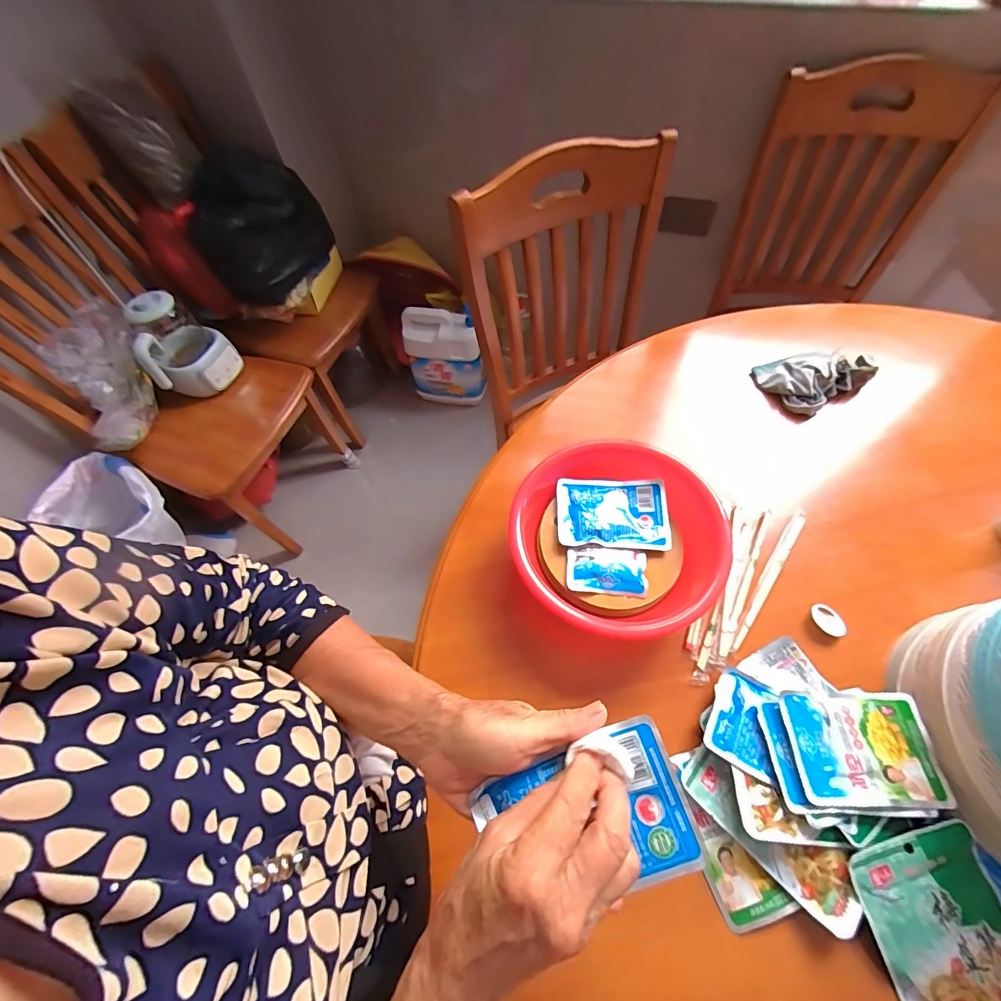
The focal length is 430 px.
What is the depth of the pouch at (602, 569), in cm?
48.3
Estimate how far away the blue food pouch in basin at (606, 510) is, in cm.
51.3
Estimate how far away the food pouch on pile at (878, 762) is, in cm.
38.2
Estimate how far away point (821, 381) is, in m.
0.618
